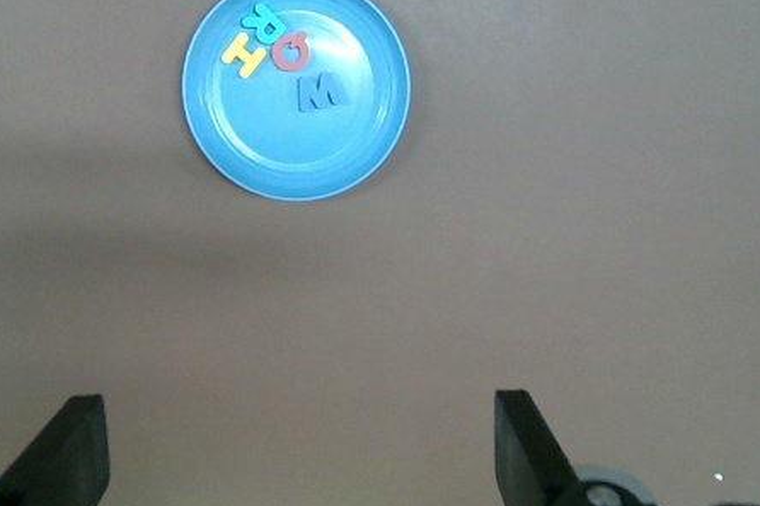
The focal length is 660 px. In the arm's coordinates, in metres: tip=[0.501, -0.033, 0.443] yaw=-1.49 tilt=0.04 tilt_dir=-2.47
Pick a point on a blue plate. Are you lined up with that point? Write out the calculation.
Blue plate: pixel (309, 150)
Where the gripper would land: (318, 155)
Offset right in the image ≈ -0.009 m
Offset up in the image ≈ 0.005 m
Image right, in the arm's axes = (cos(yaw), sin(yaw)) = (cos(-1.49), sin(-1.49)) = (0.081, -0.997)
Image up, in the arm's axes = (-sin(yaw), cos(yaw)) = (0.997, 0.081)
Move = offset right · image right + offset up · image up = -0.009 · (0.081, -0.997) + 0.005 · (0.997, 0.081) = (0.004, 0.009) m
Goal = tip + move = (0.501, -0.033) + (0.004, 0.009) = (0.505, -0.024) m
Length of the move = √(0.004² + 0.009²) = 0.010 m
Lined up (within 0.02 m)? 0.010 < 0.02, so yes
